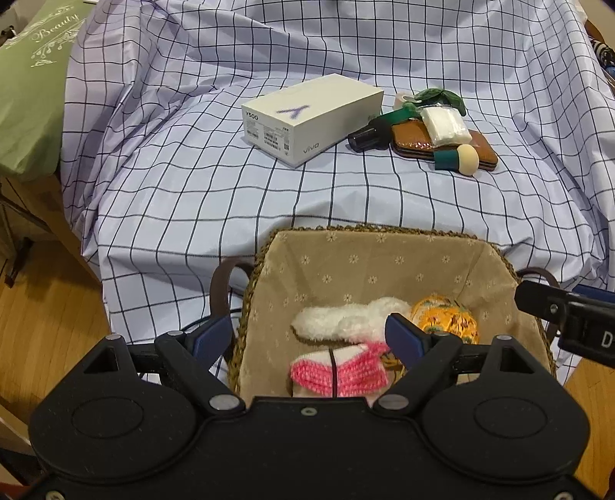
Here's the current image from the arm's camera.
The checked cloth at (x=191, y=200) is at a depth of 11.5 in.
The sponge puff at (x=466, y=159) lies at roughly 11.3 in from the camera.
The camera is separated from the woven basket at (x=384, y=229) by 10.4 in.
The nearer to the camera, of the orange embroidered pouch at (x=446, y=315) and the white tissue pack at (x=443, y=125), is the orange embroidered pouch.
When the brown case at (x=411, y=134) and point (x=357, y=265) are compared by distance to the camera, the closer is point (x=357, y=265).
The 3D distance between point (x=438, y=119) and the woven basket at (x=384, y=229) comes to 6.8 in.
